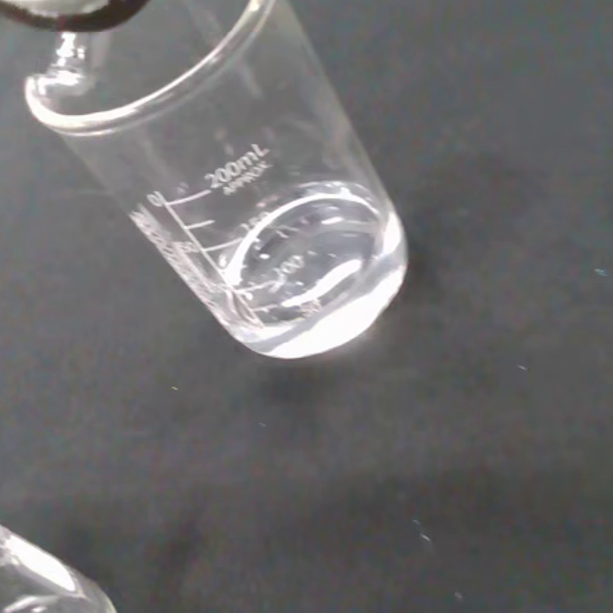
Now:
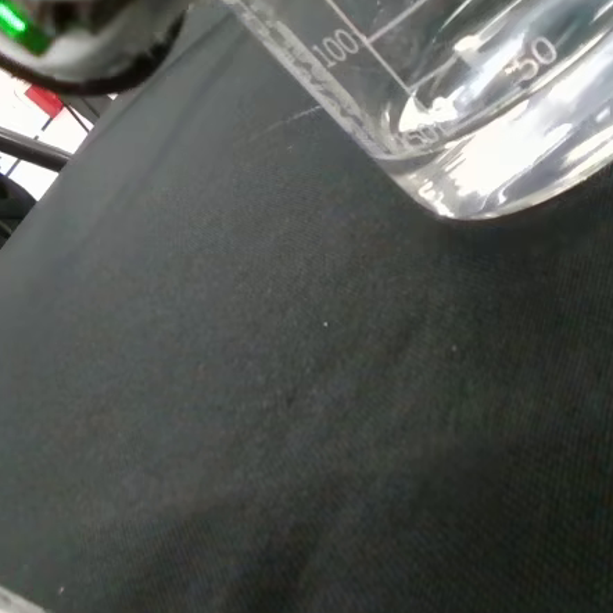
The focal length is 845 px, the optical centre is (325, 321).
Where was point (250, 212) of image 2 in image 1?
[82, 273]
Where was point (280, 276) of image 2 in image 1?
[129, 341]
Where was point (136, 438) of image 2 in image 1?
[24, 441]
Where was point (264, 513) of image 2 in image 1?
[155, 501]
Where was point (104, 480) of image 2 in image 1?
[1, 468]
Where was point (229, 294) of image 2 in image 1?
[82, 343]
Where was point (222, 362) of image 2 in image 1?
[92, 397]
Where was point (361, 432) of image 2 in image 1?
[213, 462]
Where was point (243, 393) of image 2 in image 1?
[118, 423]
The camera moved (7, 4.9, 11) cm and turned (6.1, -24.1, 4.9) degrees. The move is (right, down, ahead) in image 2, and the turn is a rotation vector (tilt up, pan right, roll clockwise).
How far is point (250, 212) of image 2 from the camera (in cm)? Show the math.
In image 1: (82, 273)
Lens distortion: small
With the camera's turn undone = (82, 273) rotated by (-6.1, 24.1, -4.9) degrees = (445, 370)
Parallax in x = 445 - 250 = 195 px
Pixels from centre = 445 - 325 = 120 px
Depth = (focal length × move right - pixels from centre × move ahead) / parallax = (845 × 7 - 120 × 11) / 195 = (5915 - 1320) / 195 = 4595 / 195 = 23.6 cm
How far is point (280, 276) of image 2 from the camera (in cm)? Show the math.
In image 1: (129, 341)
Lens distortion: small
With the camera's turn undone = (129, 341) rotated by (-6.1, 24.1, -4.9) degrees = (496, 434)
Parallax in x = 496 - 280 = 216 px
Pixels from centre = 496 - 325 = 171 px
Depth = (focal length × move right - pixels from centre × move ahead) / parallax = (845 × 7 - 171 × 11) / 216 = (5915 - 1881) / 216 = 4034 / 216 = 18.7 cm
